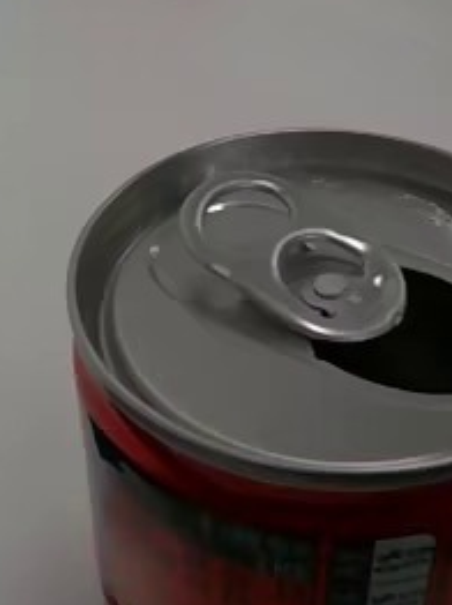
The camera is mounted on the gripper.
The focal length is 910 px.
Question: Tell me if the can at x=321, y=506 is beyond 4 centimetres from the camera. Write 1 for yes and 0 for no.
Answer: 1

Question: Estimate the camera's range to pixel x=381, y=93.
Answer: 32.9 centimetres.

Question: Please report the distance between the lens and pixel x=257, y=419.
Answer: Depth: 8.0 centimetres.

Question: How much distance separates the camera from pixel x=19, y=3?
Answer: 39.9 centimetres from the camera.

Question: Pixel x=264, y=181 or pixel x=51, y=102: which one is nearer the camera?
Answer: Pixel x=264, y=181 is closer.

